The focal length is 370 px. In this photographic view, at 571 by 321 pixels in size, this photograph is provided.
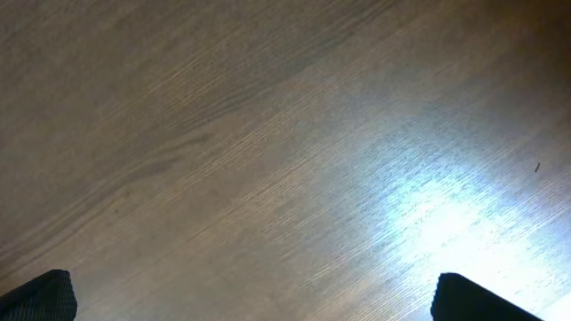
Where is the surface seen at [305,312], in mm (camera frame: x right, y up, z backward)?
(21, -165, -410)

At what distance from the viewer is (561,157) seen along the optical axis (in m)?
0.419

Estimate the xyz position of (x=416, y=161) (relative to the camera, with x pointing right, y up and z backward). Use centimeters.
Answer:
(13.4, 0.0, -39.5)

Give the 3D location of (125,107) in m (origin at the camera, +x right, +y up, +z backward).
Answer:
(-0.152, 0.051, -0.340)

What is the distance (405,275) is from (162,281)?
0.856ft

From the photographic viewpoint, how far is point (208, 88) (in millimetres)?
348

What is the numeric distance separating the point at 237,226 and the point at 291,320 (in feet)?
0.408

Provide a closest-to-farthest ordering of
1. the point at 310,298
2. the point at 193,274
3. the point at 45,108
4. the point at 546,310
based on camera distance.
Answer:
the point at 45,108 < the point at 193,274 < the point at 310,298 < the point at 546,310

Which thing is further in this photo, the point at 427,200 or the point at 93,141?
the point at 427,200

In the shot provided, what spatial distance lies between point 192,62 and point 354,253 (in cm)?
25.8

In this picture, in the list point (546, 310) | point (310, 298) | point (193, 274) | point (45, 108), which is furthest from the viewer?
point (546, 310)

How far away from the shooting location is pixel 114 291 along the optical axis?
373 mm

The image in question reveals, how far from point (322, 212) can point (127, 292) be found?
0.219 m

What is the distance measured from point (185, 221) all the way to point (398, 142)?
9.07 inches

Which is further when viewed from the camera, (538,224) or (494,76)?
(538,224)

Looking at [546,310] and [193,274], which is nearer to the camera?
[193,274]

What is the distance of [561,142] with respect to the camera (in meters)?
0.415

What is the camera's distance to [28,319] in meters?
0.073

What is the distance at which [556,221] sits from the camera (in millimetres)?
433

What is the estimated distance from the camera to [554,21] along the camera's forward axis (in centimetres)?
38.8

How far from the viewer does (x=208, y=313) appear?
15.48 inches

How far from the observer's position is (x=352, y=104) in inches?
14.69

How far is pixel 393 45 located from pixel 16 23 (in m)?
0.352
